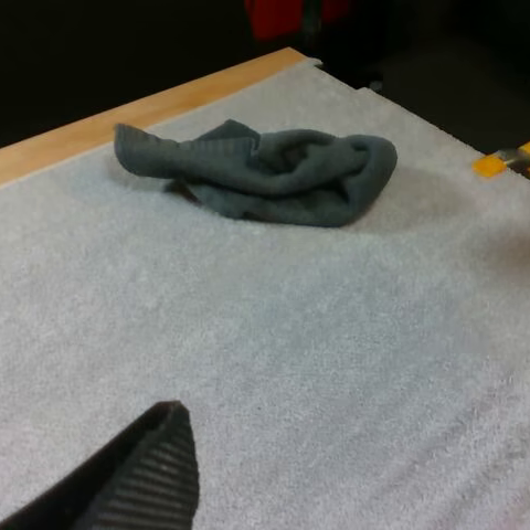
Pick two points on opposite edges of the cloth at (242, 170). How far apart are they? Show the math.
True size ≈ 24.3 cm
Opposite edges: (117, 156), (384, 186)
Apparent size = √((384 - 117)² + (186 - 156)²) = 269 px
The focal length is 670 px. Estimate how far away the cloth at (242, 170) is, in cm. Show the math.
Depth = focal length · true size / apparent size = 670 · 24.3 / 269 = 60.5 cm
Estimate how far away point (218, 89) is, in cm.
77.8
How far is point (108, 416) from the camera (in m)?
0.458
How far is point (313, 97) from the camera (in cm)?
78.6
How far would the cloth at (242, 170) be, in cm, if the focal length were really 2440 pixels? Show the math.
Depth = focal length · true size / apparent size = 2440 · 24.3 / 269 = 220.4 cm
